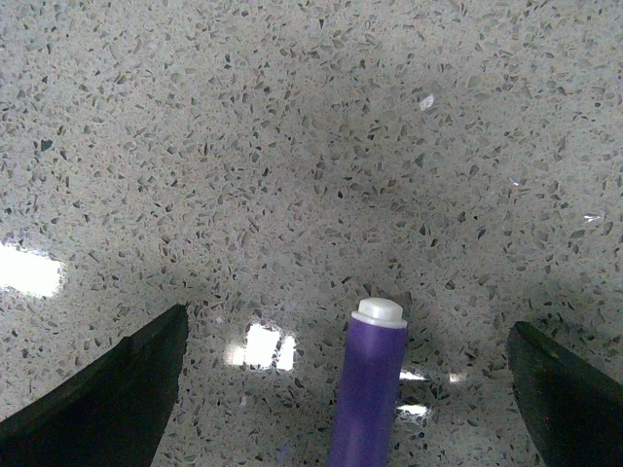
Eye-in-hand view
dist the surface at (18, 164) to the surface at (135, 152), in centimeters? about 3.9cm
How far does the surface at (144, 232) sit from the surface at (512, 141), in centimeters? about 11.5cm
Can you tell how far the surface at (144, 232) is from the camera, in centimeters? about 11.9cm
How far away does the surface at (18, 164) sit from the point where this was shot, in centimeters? about 12.3cm
